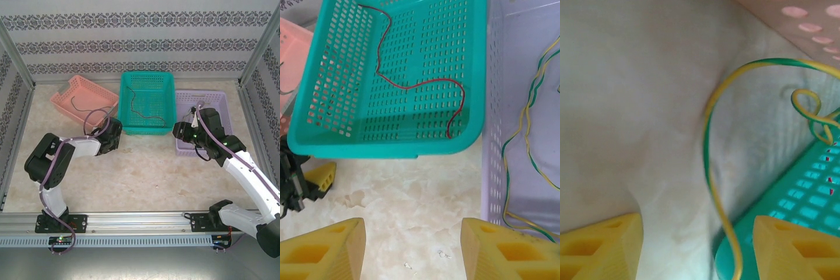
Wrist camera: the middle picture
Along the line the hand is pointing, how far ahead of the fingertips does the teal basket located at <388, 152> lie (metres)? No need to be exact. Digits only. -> 0.14
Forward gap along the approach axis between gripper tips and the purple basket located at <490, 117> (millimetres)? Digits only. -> 150
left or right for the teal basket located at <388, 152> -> left
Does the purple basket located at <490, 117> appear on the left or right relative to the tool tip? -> right
